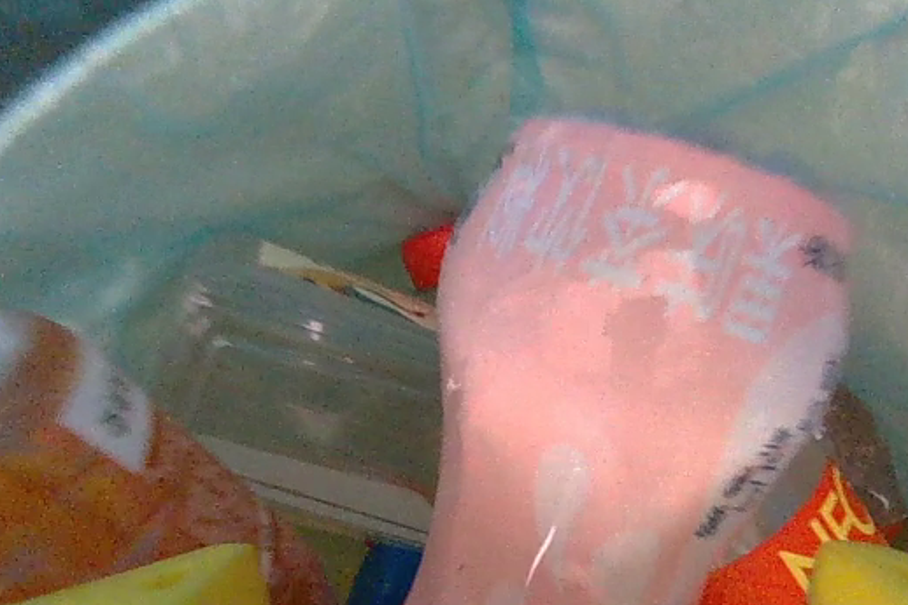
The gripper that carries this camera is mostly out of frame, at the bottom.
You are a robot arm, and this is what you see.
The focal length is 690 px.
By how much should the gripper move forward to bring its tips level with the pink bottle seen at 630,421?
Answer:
Close to 0.8 cm.
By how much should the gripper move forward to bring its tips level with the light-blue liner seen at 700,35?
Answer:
Close to 10.1 cm.
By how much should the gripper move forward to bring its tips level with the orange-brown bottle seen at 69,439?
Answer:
Close to 0.6 cm.
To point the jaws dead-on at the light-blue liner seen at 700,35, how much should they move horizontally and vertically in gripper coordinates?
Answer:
Move 3.8 cm right and 6.2 cm up.
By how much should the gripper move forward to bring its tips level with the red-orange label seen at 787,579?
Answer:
Close to 4.0 cm.
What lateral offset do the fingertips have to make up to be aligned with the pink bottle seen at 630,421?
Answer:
My estimate is 1.2 cm right.
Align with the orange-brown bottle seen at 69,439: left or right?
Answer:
That's left.
